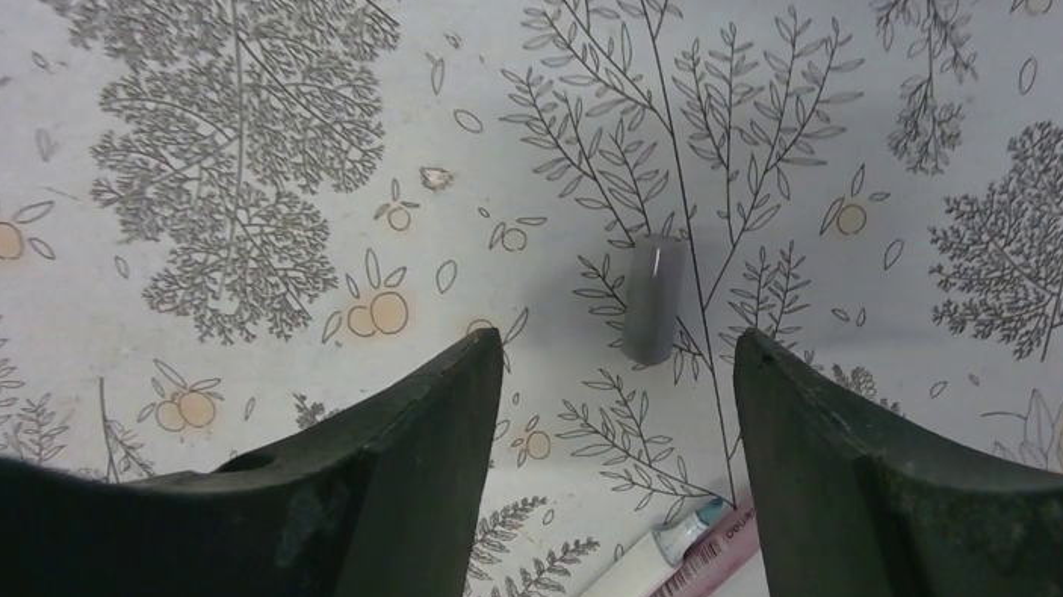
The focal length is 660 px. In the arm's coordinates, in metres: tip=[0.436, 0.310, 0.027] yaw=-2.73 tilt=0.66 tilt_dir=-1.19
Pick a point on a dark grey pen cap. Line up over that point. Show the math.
Dark grey pen cap: at (655, 296)
Where the gripper would land: (614, 319)
Gap right in the picture ≈ 0.010 m
Gap up in the picture ≈ 0.006 m
Picture right, in the arm's axes = (cos(yaw), sin(yaw)) = (cos(-2.73), sin(-2.73)) = (-0.916, -0.400)
Picture up, in the arm's axes = (-sin(yaw), cos(yaw)) = (0.400, -0.916)
Move = gap right * picture right + gap up * picture up = 0.010 * (-0.916, -0.400) + 0.006 * (0.400, -0.916) = (-0.007, -0.009) m
Target = tip + move = (0.436, 0.310) + (-0.007, -0.009) = (0.429, 0.301) m
Distance to move = sqrt((-0.007)^2 + (-0.009)^2) = 0.011 m
Lined up before the move (within 0.02 m)? 0.011 < 0.02, so yes
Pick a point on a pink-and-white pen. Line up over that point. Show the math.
Pink-and-white pen: at (711, 558)
Where the gripper would land: (614, 319)
Gap right in the picture ≈ 0.025 m
Gap up in the picture ≈ -0.065 m
Picture right, in the arm's axes = (cos(yaw), sin(yaw)) = (cos(-2.73), sin(-2.73)) = (-0.916, -0.400)
Picture up, in the arm's axes = (-sin(yaw), cos(yaw)) = (0.400, -0.916)
Move = gap right * picture right + gap up * picture up = 0.025 * (-0.916, -0.400) + (-0.065) * (0.400, -0.916) = (-0.049, 0.050) m
Target = tip + move = (0.436, 0.310) + (-0.049, 0.050) = (0.387, 0.360) m
Distance to move = sqrt((-0.049)^2 + 0.050^2) = 0.070 m
Lined up before the move (within 0.02 m)? 0.070 >= 0.02, so no
